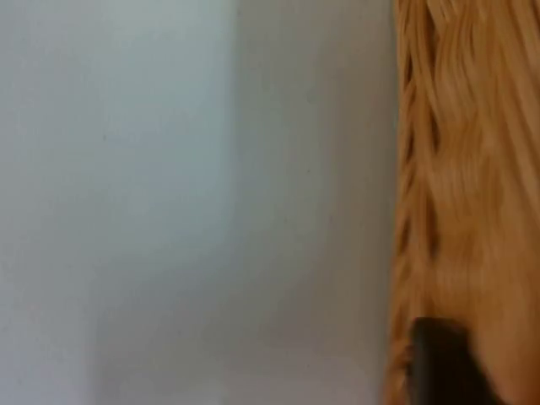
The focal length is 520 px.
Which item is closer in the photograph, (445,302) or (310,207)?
(445,302)

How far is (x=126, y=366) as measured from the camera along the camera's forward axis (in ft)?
0.405

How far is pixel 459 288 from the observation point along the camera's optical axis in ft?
0.361

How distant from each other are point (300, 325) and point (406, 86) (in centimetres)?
7.2

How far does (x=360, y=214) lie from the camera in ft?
0.489

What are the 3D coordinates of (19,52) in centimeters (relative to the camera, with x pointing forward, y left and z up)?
(11.8, 5.7, 3.6)

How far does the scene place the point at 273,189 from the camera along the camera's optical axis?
143mm

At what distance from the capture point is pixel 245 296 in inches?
5.42

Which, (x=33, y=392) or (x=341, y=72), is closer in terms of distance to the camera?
(x=33, y=392)

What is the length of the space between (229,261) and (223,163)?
0.086ft

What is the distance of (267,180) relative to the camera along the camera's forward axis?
142 mm

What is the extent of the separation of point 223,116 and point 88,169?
0.037 m

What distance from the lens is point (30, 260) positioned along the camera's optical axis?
116mm

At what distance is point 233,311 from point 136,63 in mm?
67

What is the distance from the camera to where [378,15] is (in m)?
0.161

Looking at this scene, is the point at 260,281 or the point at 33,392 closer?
the point at 33,392

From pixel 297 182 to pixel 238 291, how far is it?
1.37 inches

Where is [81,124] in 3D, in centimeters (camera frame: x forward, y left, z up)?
(12.2, 4.5, 2.0)

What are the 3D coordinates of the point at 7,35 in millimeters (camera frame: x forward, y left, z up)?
(117, 60, 40)

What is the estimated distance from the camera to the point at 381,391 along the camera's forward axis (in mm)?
146

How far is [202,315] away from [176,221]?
0.025m
